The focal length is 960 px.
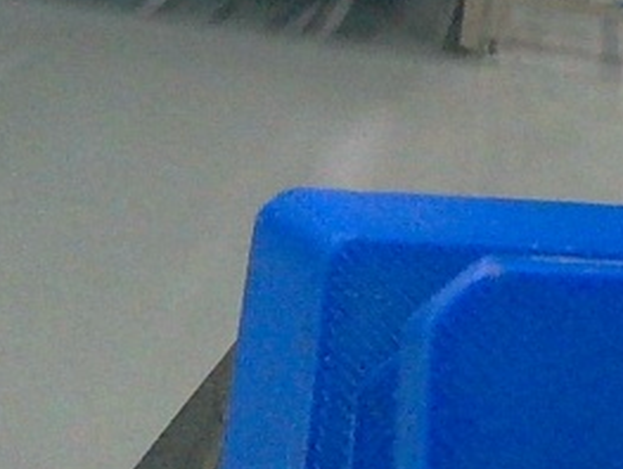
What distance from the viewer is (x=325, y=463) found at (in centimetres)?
6.6

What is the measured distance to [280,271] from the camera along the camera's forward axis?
69mm

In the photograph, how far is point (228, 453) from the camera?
0.069 metres

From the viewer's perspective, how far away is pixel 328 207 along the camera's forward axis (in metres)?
0.070

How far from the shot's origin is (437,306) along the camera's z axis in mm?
66

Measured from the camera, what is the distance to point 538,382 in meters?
0.065

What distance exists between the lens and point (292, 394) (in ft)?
0.223

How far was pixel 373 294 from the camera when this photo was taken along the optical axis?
2.66 inches

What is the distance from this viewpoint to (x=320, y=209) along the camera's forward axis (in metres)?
0.070
